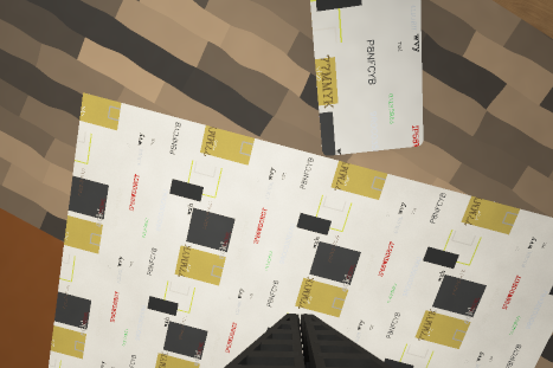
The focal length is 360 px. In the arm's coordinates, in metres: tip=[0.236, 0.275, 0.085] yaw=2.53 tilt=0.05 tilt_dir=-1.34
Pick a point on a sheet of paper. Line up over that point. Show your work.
Sheet of paper: at (281, 241)
Spot straight below the gripper: (297, 257)
Gap right in the picture ≈ -0.010 m
Gap up in the picture ≈ 0.010 m
Picture right, in the arm's axes = (cos(yaw), sin(yaw)) = (cos(2.53), sin(2.53)) = (-0.819, 0.574)
Picture up, in the arm's axes = (-sin(yaw), cos(yaw)) = (-0.574, -0.819)
Move = gap right × picture right + gap up × picture up = -0.010 × (-0.819, 0.574) + 0.010 × (-0.574, -0.819) = (0.002, -0.014) m
New position = tip + move = (0.236, 0.275) + (0.002, -0.014) = (0.238, 0.261) m
Length of the move = √(0.002² + (-0.014)²) = 0.014 m
Lined up to begin with (within 0.02 m)? 0.014 < 0.02, so yes
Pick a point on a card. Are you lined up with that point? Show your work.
Card: at (368, 62)
Spot straight below the gripper: (297, 257)
Gap right in the picture ≈ 0.033 m
Gap up in the picture ≈ 0.109 m
Picture right, in the arm's axes = (cos(yaw), sin(yaw)) = (cos(2.53), sin(2.53)) = (-0.819, 0.574)
Picture up, in the arm's axes = (-sin(yaw), cos(yaw)) = (-0.574, -0.819)
Move = gap right × picture right + gap up × picture up = 0.033 × (-0.819, 0.574) + 0.109 × (-0.574, -0.819) = (-0.090, -0.070) m
New position = tip + move = (0.236, 0.275) + (-0.090, -0.070) = (0.146, 0.205) m
Length of the move = √((-0.090)² + (-0.070)²) = 0.114 m
Lined up (within 0.02 m)? 0.114 ≥ 0.02, so no
